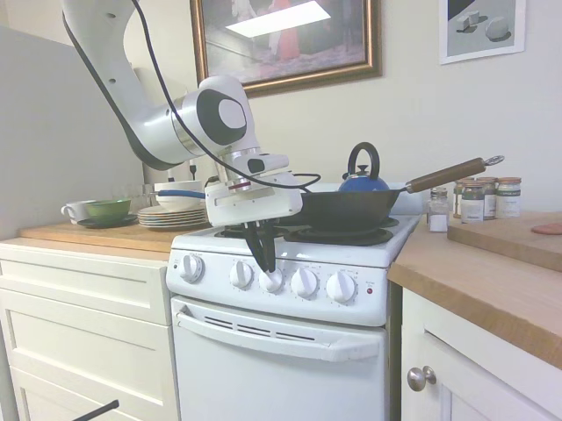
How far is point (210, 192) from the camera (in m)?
0.661
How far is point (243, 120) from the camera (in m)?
0.551
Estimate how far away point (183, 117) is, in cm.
49.8
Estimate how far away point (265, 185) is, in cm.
59.2
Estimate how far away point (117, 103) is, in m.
0.510
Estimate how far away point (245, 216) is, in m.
0.627
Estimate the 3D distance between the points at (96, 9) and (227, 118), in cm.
20.1
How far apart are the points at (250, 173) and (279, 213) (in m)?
0.083
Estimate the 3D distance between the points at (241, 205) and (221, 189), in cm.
5.0
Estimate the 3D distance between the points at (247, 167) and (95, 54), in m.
0.262
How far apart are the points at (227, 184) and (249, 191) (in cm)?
5.0
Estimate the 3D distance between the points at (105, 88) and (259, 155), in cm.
24.9
